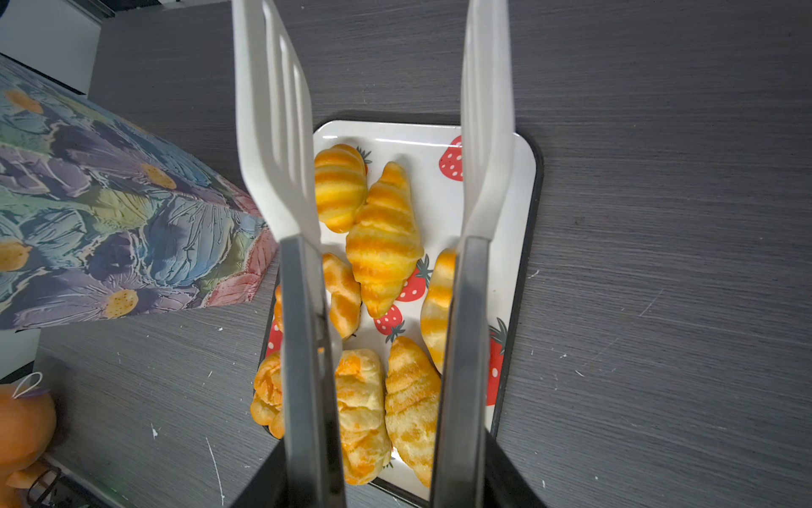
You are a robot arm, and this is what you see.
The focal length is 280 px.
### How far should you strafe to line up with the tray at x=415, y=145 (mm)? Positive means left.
-35

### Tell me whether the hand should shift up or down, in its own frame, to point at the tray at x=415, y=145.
up

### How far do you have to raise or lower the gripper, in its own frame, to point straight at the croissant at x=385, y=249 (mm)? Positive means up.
-27

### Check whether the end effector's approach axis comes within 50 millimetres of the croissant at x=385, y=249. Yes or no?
yes

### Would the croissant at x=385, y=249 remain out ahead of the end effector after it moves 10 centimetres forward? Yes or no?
yes

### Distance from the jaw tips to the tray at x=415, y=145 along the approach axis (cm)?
27.0

